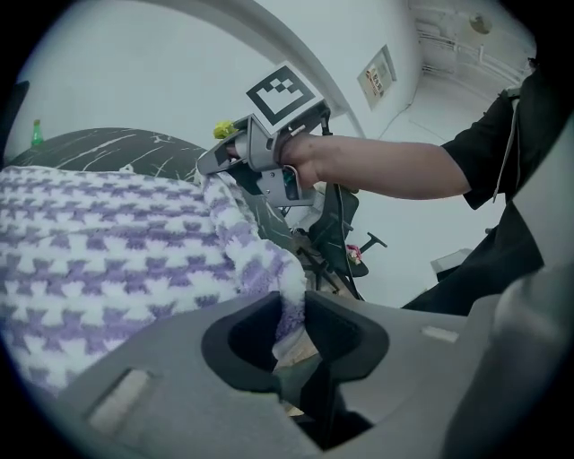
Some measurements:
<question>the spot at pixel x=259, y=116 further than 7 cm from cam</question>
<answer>Yes.</answer>
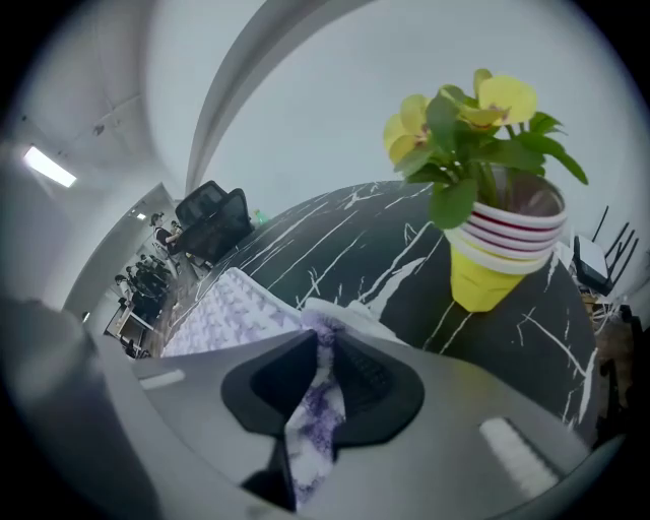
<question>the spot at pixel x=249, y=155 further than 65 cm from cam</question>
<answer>Yes.</answer>
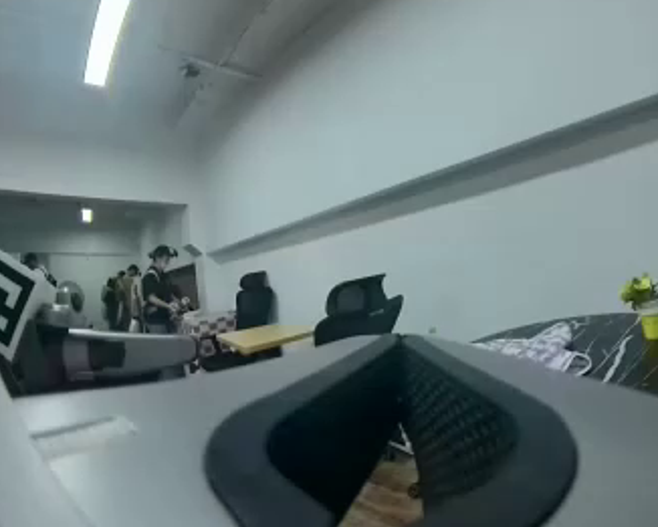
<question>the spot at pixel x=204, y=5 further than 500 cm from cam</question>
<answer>No.</answer>
